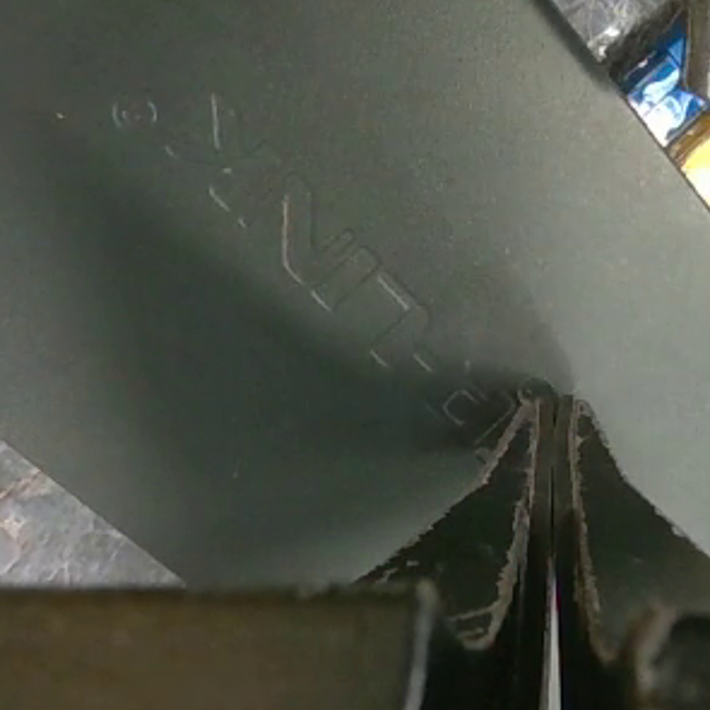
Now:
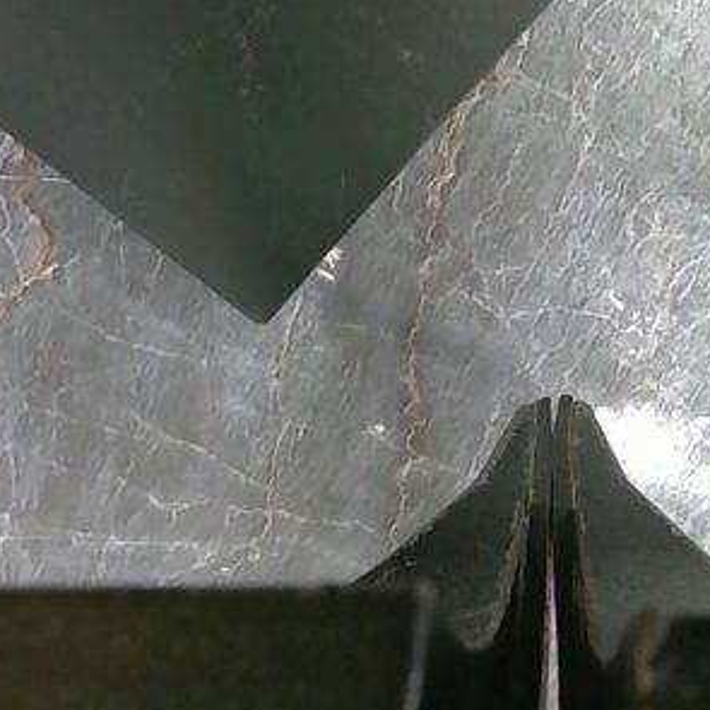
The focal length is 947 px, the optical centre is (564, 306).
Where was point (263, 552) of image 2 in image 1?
hidden
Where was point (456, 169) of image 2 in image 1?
hidden
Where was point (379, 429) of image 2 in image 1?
hidden
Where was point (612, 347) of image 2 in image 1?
hidden
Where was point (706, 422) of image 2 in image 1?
hidden
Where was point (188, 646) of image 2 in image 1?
on the gripper
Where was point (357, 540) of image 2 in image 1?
hidden
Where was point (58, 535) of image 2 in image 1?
hidden
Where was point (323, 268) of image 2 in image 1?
hidden
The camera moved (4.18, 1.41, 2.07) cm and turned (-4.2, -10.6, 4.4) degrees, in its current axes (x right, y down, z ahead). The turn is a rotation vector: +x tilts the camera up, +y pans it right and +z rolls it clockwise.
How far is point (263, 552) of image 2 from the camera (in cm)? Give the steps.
In image 1: hidden, so can't triangulate
Depth ≈ 16.8 cm
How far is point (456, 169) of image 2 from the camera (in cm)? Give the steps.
In image 1: hidden, so can't triangulate
Depth ≈ 15.3 cm
